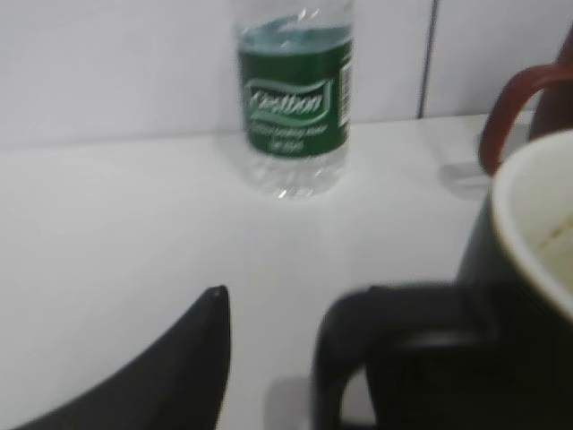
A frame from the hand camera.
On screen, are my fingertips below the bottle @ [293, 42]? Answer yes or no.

Yes.

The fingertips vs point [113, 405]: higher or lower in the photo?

The fingertips are higher in the photo.

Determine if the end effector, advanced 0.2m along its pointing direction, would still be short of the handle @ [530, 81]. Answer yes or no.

no

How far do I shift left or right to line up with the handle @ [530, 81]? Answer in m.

About 0.104m to the right.

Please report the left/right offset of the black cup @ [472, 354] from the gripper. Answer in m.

About 0.027m to the right.

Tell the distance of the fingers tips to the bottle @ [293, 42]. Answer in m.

The fingertips are 0.135m from the bottle @ [293, 42].

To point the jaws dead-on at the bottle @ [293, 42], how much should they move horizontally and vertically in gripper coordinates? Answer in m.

Move 0.001m to the left and 0.070m up.

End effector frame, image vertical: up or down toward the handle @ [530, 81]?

Up in the wrist-cam view.

